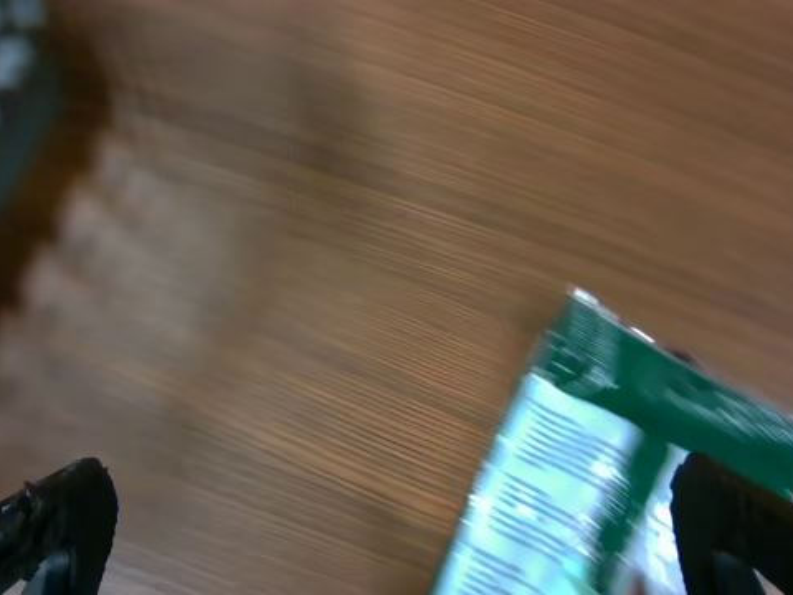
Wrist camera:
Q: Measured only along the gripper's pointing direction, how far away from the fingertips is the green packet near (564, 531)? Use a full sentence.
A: The approach-axis offset between the TCP and the green packet near (564, 531) is 9.4 centimeters.
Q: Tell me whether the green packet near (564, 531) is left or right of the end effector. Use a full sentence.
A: Measured against the claw, the green packet near (564, 531) lies right.
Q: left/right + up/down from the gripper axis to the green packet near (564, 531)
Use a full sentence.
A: In the end effector's frame, pointing the fingers straight at the green packet near (564, 531) calls for a shift of 7.4 centimeters right and 12.1 centimeters down.
